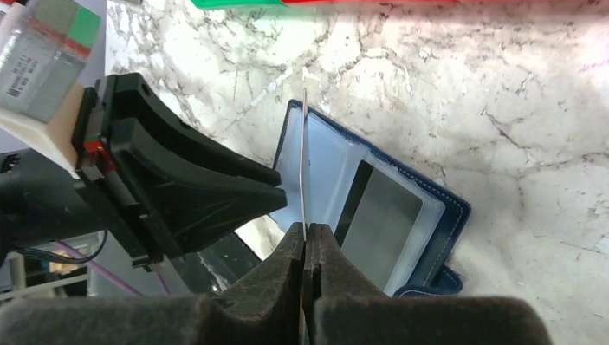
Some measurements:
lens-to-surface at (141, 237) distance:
22.6 cm
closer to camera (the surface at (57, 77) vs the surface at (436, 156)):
The surface at (57, 77)
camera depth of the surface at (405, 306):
3.3 cm
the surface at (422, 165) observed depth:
21.7 cm
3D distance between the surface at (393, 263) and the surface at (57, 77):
19.1 cm
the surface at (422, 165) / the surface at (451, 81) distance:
4.9 cm
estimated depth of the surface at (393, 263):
22.4 cm
